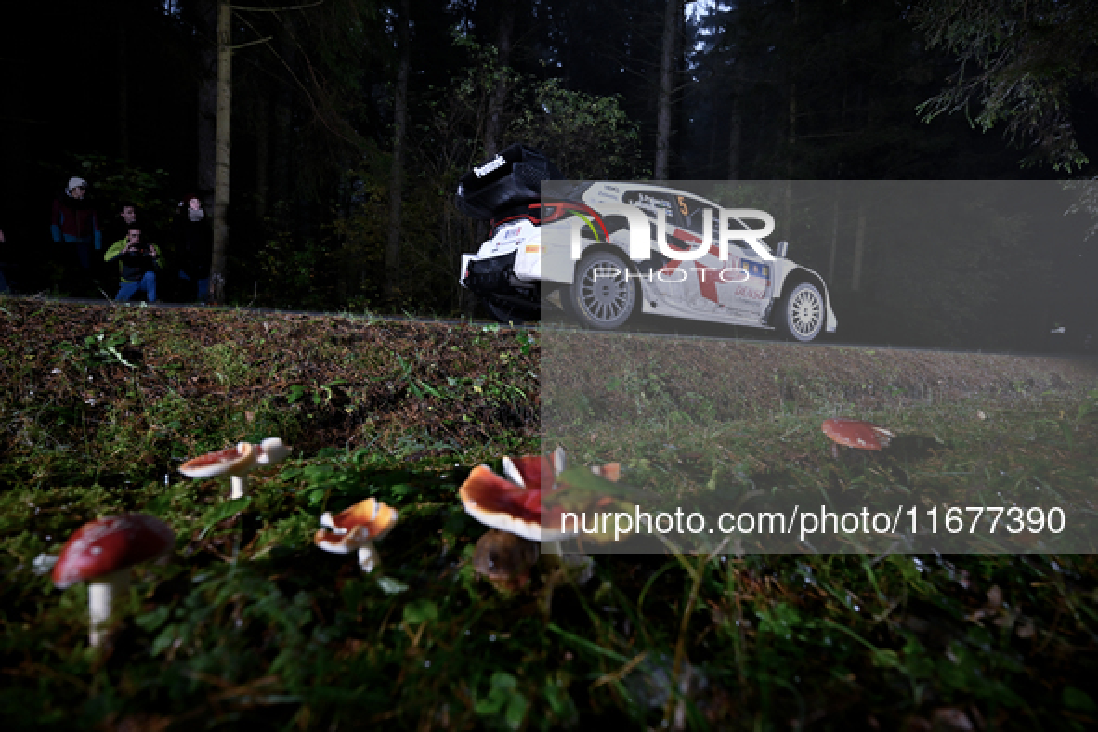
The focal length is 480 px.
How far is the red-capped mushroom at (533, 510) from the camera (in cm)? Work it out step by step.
Edge pixels: (475, 519), (599, 519)
Real size ≈ 26.6 cm
Size in the image = 599 - 475 = 124 px
Depth = focal length · real size / size in the image = 480 · 26.6 / 124 = 103.0 cm
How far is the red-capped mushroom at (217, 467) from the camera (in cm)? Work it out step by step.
Edge pixels: (180, 465), (243, 494)
Real size ≈ 17.3 cm
Size in the image = √((243 - 180)² + (494 - 465)²) = 69 px
Depth = focal length · real size / size in the image = 480 · 17.3 / 69 = 120.3 cm
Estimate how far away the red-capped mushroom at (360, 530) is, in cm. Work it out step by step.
Edge pixels: (315, 533), (379, 562)
Real size ≈ 15.2 cm
Size in the image = √((379 - 315)² + (562 - 533)²) = 70 px
Depth = focal length · real size / size in the image = 480 · 15.2 / 70 = 104.2 cm
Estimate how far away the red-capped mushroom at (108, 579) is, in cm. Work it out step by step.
Edge pixels: (172, 530), (90, 645)
Real size ≈ 25.9 cm
Size in the image = √((172 - 90)² + (645 - 530)²) = 141 px
Depth = focal length · real size / size in the image = 480 · 25.9 / 141 = 88.2 cm
